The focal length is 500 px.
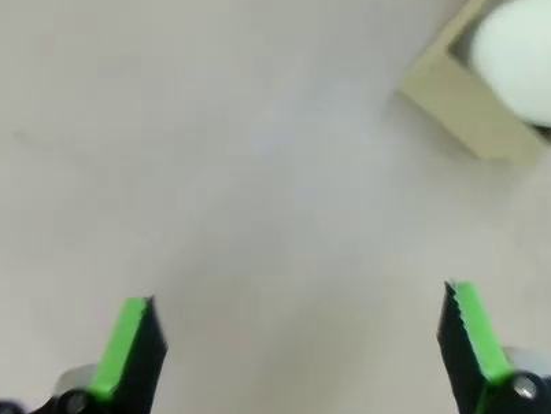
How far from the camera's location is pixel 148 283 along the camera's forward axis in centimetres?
32.4

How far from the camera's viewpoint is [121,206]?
12.72 inches

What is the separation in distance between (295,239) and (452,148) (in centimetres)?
12.7

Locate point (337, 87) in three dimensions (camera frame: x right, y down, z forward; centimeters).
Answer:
(4.2, -8.1, 32.9)

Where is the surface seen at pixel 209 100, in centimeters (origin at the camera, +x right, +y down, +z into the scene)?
(-4.5, -7.1, 32.5)

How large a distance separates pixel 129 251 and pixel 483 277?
0.247 metres

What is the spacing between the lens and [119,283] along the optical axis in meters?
0.323

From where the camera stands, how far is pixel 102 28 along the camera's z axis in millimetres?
321

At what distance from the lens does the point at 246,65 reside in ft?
1.070

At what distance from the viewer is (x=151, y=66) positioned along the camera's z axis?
1.061ft

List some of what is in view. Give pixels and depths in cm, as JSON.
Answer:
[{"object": "carrier", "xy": [461, 98], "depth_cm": 27.2}]

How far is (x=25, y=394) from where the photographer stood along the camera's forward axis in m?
0.319

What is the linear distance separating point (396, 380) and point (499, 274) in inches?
4.18

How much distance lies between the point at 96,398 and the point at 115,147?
0.801ft

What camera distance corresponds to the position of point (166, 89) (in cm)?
32.4
